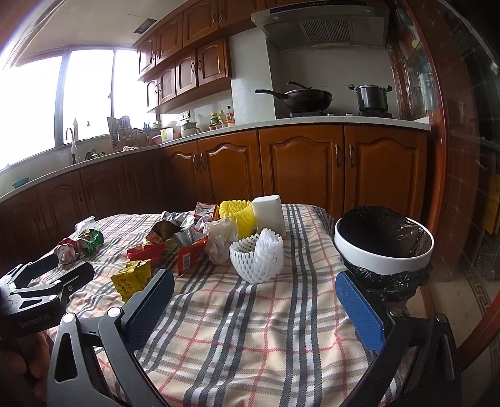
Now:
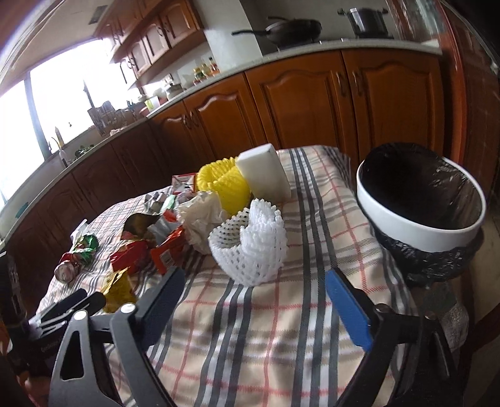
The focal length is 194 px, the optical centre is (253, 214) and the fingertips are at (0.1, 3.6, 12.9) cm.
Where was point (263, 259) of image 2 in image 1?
[268, 264]
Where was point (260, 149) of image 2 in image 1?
[270, 197]
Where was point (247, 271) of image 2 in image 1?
[256, 271]
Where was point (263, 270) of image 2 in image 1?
[267, 271]
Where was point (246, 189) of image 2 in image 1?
[253, 225]
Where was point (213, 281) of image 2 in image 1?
[224, 280]
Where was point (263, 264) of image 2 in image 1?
[268, 267]
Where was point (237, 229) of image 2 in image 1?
[249, 246]
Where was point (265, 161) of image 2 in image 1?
[272, 207]
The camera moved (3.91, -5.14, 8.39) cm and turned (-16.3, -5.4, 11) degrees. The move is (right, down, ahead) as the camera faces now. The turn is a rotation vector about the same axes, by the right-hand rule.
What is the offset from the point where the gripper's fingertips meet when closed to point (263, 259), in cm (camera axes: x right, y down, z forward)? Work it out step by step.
Same point in image 1: (268, 264)
Lens distortion: small
Without the rotation = (268, 264) rotated by (16.3, 5.4, -11) degrees = (290, 203)
Parallax in y = 203 − 259 = -56 px
Pixels from centre = 203 − 214 = -11 px
Depth = (focal length × move down − pixels from centre × move ahead) / parallax = (194 × (-5.14) − (-11) × 8.39) / (-56) = (-997.16 − (-92.29)) / (-56) = -904.87 / (-56) = 16.2 cm
Right of the camera = (x − centre x) × depth / focal length = (263 − 253) × 16.2 / 194 = 0.8 cm
Down from the camera = (y − centre y) × depth / focal length = (259 − 214) × 16.2 / 194 = 3.8 cm
Offset = (right, down, depth) − fingertips = (0.8, 3.8, 16.2) − (0.1, 3.6, 12.9) = (0.7, 0.2, 3.3) cm
Would closing now pinch that exact spot? no
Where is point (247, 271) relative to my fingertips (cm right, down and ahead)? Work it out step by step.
Same point in image 1: (256, 271)
Lens distortion: small
Without the rotation = (256, 271) rotated by (16.3, 5.4, -11) degrees = (279, 211)
Parallax in y = 211 − 271 = -60 px
Pixels from centre = 211 − 214 = -3 px
Depth = (focal length × move down − pixels from centre × move ahead) / parallax = (194 × (-5.14) − (-3) × 8.39) / (-60) = (-997.16 − (-25.17)) / (-60) = -971.99 / (-60) = 16.2 cm
Right of the camera = (x − centre x) × depth / focal length = (247 − 253) × 16.2 / 194 = -0.5 cm
Down from the camera = (y − centre y) × depth / focal length = (271 − 214) × 16.2 / 194 = 4.8 cm
Offset = (right, down, depth) − fingertips = (-0.5, 4.8, 16.2) − (0.1, 3.6, 12.9) = (-0.6, 1.2, 3.3) cm
Would closing now pinch that exact spot? no
